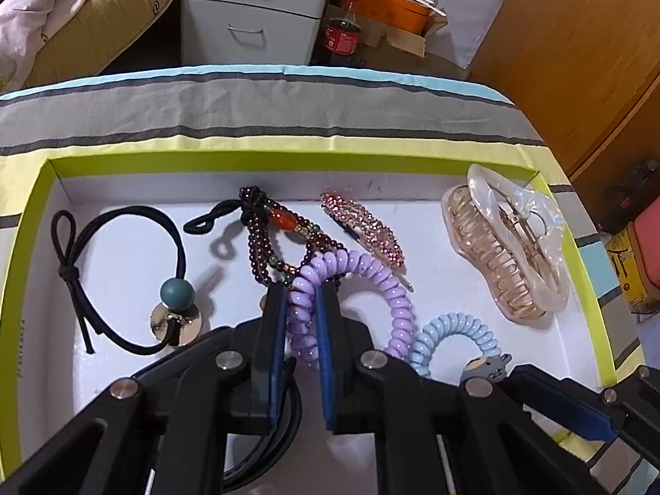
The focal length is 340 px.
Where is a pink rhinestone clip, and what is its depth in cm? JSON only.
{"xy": [362, 225], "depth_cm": 16.6}
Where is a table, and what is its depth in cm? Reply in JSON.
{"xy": [215, 105], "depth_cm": 20.2}
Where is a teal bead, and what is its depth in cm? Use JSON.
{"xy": [177, 294], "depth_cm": 11.9}
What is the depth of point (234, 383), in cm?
7.4
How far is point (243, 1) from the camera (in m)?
0.765
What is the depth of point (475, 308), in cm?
15.7
